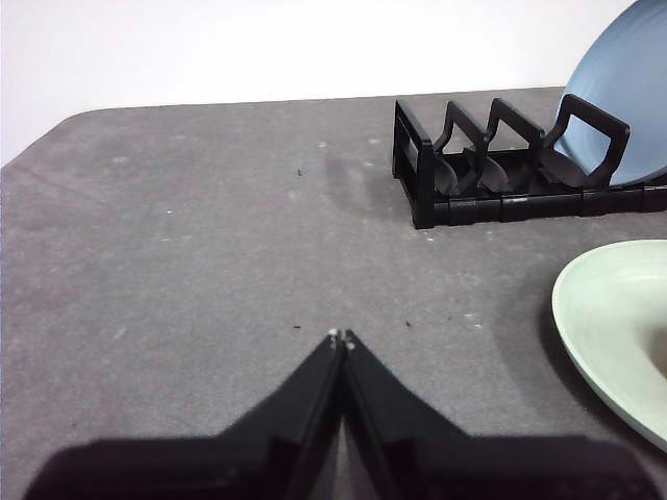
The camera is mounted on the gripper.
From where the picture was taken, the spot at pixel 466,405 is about 25.4 centimetres away.
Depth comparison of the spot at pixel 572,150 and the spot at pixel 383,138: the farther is the spot at pixel 383,138.
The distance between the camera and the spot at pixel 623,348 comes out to 28.0 centimetres.
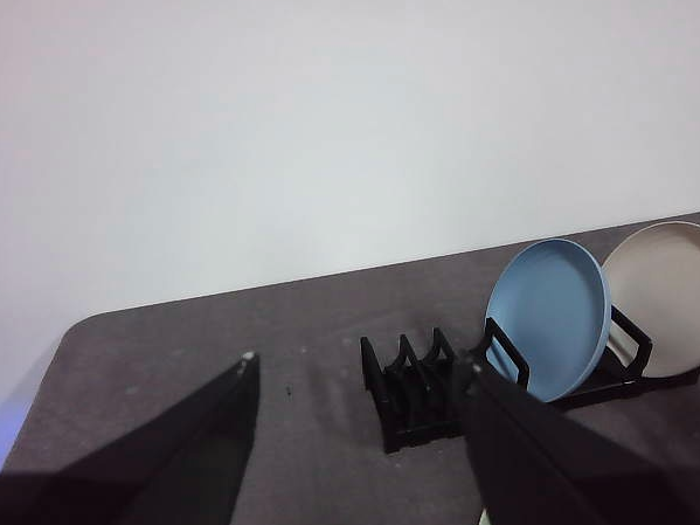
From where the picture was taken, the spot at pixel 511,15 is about 81.7 centimetres away.
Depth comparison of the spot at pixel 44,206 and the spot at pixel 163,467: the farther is the spot at pixel 44,206.
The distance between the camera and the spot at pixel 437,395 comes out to 65.3 centimetres.
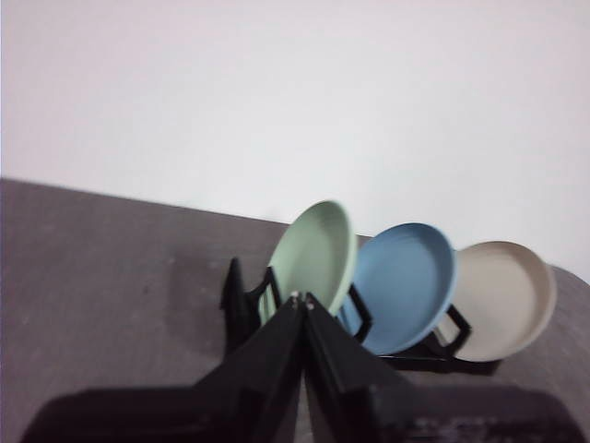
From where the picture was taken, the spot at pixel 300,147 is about 83.9 centimetres away.
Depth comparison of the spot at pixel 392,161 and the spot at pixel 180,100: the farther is the spot at pixel 392,161.
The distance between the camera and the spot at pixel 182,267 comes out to 61.2 centimetres.
